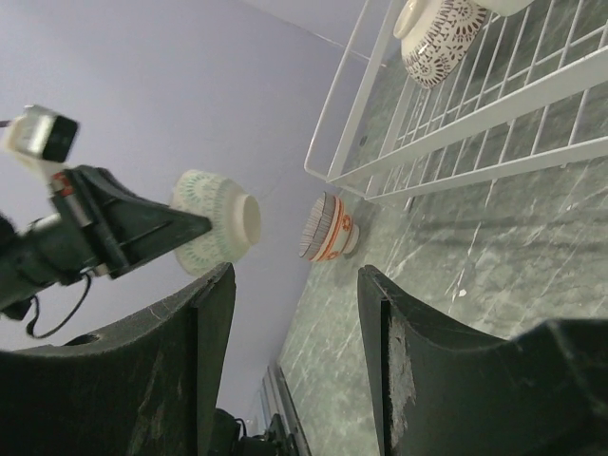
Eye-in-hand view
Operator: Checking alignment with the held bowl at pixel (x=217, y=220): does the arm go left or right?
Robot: left
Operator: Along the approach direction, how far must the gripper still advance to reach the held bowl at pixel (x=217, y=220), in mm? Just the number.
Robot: 144
